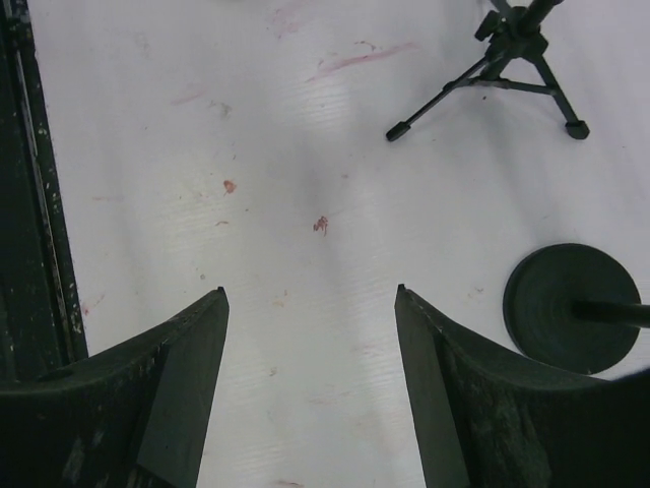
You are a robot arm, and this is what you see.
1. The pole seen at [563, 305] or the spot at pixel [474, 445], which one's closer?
The spot at pixel [474, 445] sits closer.
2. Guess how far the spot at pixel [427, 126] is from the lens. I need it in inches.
Around 14.6 inches.
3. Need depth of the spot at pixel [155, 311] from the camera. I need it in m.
I'd say 0.362 metres.
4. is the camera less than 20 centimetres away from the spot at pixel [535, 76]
No
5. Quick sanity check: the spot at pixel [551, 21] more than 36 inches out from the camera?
No
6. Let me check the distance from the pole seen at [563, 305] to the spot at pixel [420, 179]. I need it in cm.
The distance is about 16.3 centimetres.
